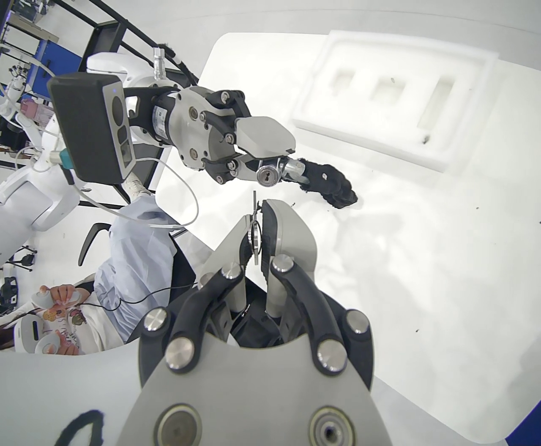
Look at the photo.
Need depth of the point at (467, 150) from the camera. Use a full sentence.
The point at (467, 150) is at a depth of 12.7 in.

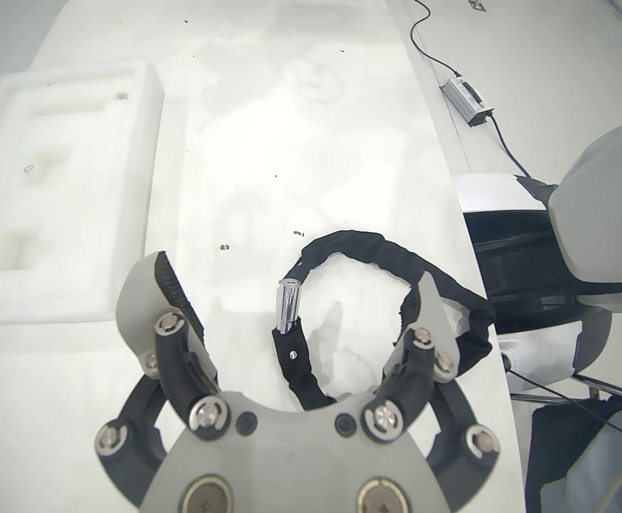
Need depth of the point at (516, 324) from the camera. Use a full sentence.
The point at (516, 324) is at a depth of 21.2 in.

